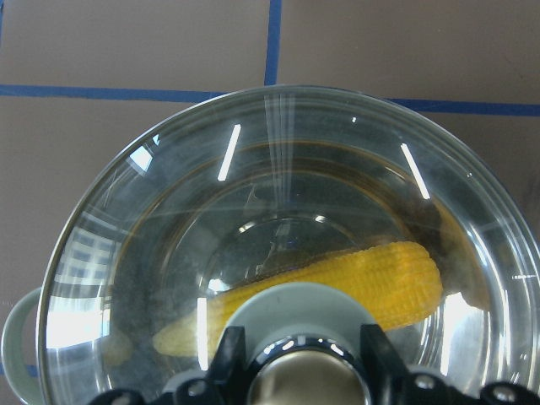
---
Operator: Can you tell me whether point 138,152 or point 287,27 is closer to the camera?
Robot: point 138,152
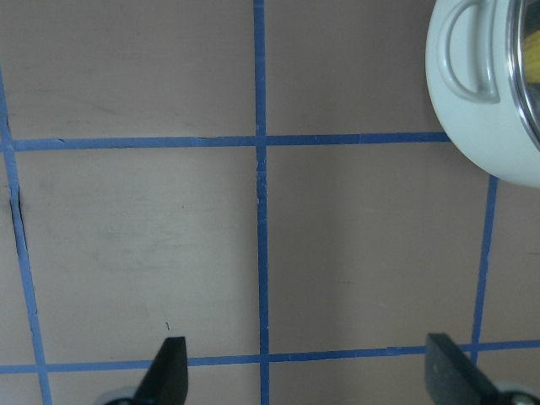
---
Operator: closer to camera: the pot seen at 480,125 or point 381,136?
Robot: the pot seen at 480,125
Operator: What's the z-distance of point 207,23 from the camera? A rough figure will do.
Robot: 35 centimeters
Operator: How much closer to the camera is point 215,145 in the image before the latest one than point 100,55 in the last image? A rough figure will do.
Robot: 14 centimeters
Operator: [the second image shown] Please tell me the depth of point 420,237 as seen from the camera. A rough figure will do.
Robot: 41 centimeters
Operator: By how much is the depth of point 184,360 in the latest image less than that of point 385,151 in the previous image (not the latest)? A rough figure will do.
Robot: 7 centimeters
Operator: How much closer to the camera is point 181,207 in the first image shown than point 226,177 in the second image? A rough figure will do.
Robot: 15 centimeters
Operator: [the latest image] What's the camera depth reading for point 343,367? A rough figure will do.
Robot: 44 centimeters
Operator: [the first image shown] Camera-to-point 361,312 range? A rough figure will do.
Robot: 15 centimeters
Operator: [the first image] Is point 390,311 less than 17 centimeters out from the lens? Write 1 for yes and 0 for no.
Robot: 0
